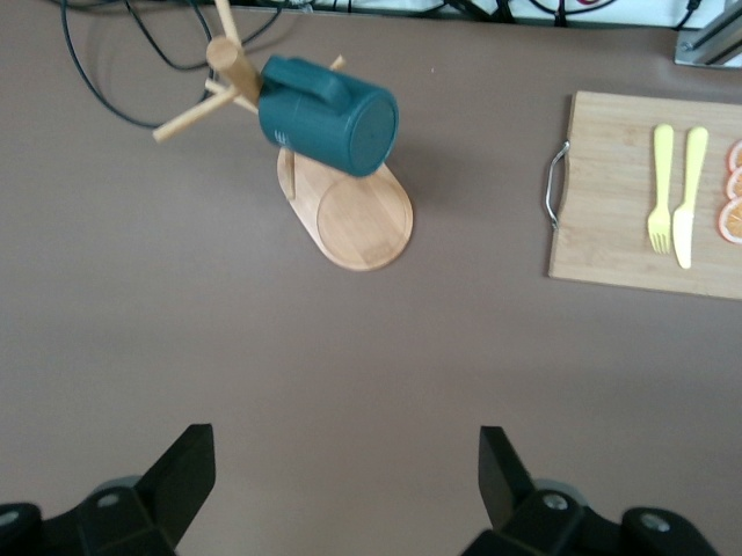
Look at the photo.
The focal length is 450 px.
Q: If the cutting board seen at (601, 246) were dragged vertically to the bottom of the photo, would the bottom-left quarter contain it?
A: No.
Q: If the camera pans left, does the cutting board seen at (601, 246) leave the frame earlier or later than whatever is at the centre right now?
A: Earlier.
